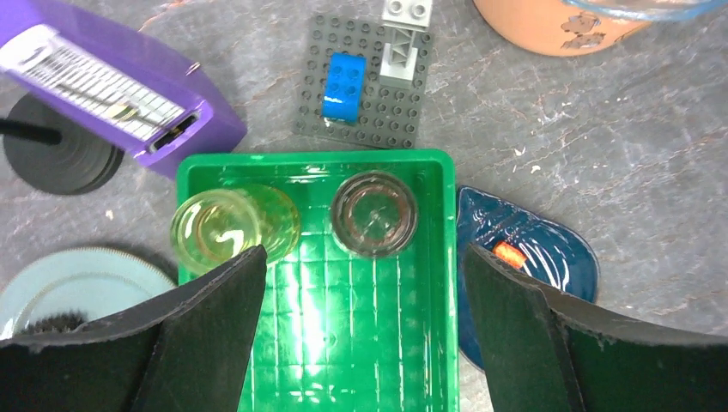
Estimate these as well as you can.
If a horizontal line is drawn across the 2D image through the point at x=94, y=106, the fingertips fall below it.
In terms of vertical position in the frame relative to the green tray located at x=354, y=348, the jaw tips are further up.
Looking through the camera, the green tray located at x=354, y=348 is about 0.386 metres away.
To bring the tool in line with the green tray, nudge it left.
